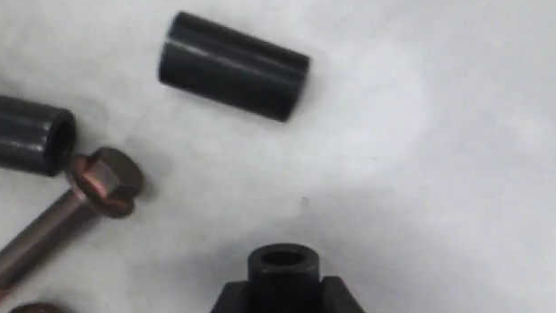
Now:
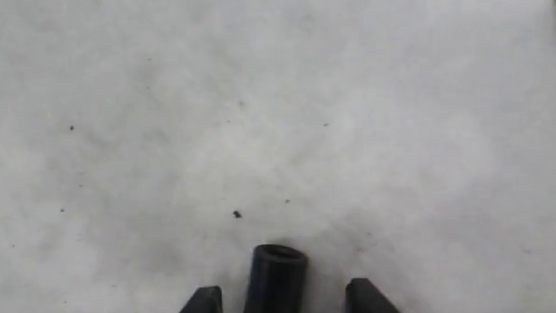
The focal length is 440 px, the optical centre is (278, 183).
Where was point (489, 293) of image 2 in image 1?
[73, 24]
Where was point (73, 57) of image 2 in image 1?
out of view
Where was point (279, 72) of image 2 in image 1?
out of view
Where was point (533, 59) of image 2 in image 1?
out of view
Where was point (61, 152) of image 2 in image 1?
out of view
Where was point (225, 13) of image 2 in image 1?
out of view
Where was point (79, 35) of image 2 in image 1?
out of view
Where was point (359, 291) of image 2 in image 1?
on the gripper
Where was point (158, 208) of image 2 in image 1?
out of view
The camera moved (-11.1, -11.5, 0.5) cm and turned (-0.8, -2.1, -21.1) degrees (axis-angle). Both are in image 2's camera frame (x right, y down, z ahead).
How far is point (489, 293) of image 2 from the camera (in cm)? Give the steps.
Match in image 1: (73, 24)
Lens distortion: small
Without the rotation = (73, 24) rotated by (0.8, 2.1, 21.1) degrees = (162, -41)
Disparity in y = -41 - 293 = -334 px
Pixels from centre = -41 - 183 = -224 px
Depth = (focal length * move down - pixels from centre * move ahead) / disparity = (440 * (-11.5) - (-224) * 0.5) / (-334) = (-5060 - (-112)) / (-334) = -4948 / (-334) = 14.8 cm
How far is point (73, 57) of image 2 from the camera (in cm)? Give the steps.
Match in image 1: out of view, so can't triangulate
Depth ~ 14.8 cm
